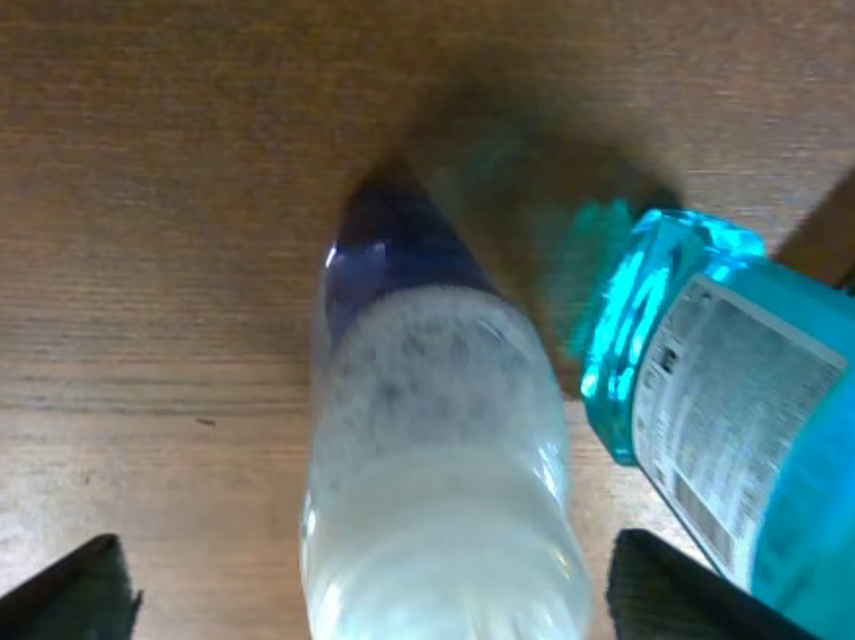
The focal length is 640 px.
Q: Say how far the tool tip is from the teal bottle seen at [803, 415].
[1] 86 mm [2] 56 mm [3] 23 mm [4] 36 mm
A: 1
